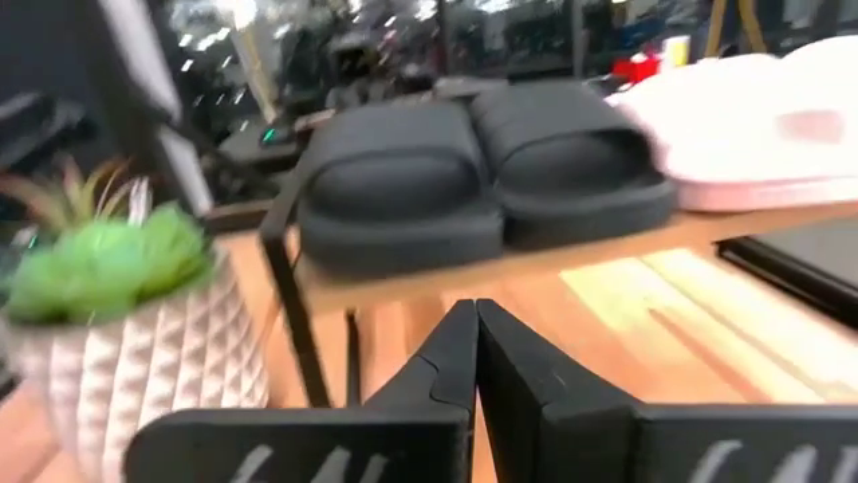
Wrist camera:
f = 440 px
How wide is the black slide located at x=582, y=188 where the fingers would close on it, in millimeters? My estimate is 83 millimeters.
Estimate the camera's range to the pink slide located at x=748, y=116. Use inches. About 8.4 inches.
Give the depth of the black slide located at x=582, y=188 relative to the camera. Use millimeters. About 219 millimeters.
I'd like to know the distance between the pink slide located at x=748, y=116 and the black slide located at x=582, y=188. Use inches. Looks like 3.5 inches.
